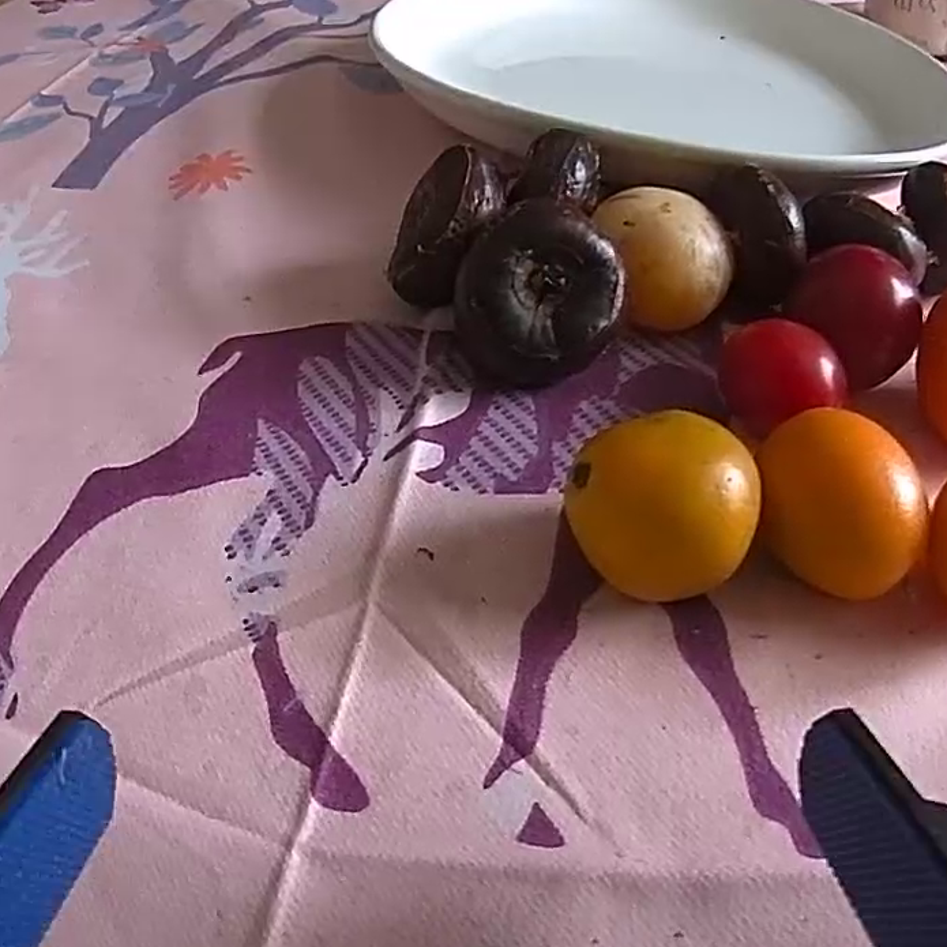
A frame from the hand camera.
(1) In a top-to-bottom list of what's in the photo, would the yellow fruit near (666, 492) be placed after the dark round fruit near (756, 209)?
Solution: yes
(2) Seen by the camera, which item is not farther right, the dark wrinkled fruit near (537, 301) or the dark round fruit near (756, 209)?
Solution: the dark wrinkled fruit
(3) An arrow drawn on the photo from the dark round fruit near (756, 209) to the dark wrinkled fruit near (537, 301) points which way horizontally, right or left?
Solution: left
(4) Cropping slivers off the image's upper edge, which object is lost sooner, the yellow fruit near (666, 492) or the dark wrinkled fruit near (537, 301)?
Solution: the dark wrinkled fruit
